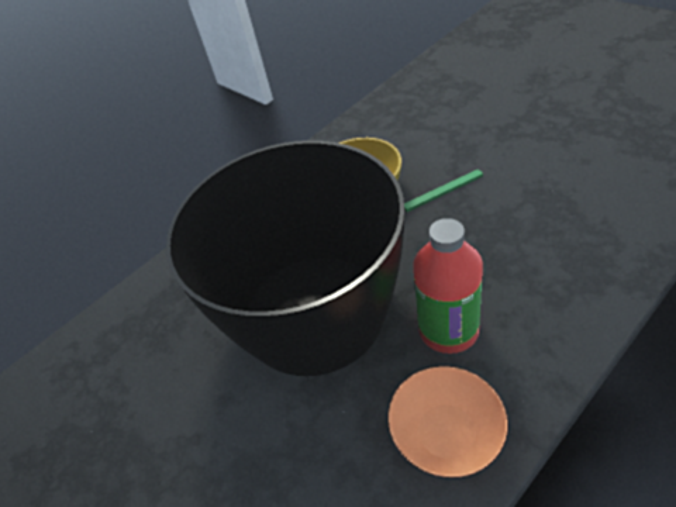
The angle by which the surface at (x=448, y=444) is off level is 0°.
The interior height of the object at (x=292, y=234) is 6 inches.
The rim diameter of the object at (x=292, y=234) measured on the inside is 9 inches.
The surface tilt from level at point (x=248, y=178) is 84°.
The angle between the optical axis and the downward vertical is 43°.
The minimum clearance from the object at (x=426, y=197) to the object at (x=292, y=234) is 4 inches.
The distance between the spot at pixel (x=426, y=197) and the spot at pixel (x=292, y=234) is 8 inches.
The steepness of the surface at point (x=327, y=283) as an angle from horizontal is 0°.
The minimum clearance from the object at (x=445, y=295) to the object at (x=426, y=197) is 6 inches.
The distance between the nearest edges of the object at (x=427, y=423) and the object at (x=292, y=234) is 2 inches.
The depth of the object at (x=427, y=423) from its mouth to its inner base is 1 inch.
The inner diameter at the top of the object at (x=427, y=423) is 4 inches.
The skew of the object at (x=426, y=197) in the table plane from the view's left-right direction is 26°.
